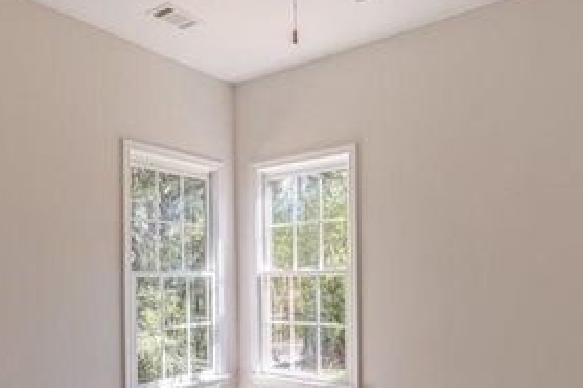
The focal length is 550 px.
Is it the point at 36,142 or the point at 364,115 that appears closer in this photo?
the point at 36,142

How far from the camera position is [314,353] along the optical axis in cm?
387

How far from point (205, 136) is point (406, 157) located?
1517mm

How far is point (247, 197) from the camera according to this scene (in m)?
4.31

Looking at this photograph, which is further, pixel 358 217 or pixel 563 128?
pixel 358 217

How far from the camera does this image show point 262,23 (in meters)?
3.53

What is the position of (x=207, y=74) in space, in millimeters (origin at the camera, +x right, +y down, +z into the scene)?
(-636, -858, 4303)

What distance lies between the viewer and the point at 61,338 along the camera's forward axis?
304 cm

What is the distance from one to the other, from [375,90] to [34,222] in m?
2.24

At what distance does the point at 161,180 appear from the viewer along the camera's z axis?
12.9 ft

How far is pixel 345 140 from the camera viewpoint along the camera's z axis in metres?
3.85

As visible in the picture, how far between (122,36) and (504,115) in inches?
93.0

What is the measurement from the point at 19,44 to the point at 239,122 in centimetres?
174

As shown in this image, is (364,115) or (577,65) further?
(364,115)

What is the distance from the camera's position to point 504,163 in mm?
3202

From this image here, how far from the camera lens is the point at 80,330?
315cm

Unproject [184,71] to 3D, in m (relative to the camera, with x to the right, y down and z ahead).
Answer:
(-0.78, -0.84, 4.13)

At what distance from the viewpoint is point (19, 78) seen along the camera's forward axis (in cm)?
309

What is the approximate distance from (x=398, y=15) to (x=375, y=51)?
0.36 metres

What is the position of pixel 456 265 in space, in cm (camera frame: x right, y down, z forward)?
(96, 44, 327)

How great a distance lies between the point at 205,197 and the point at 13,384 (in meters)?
1.95
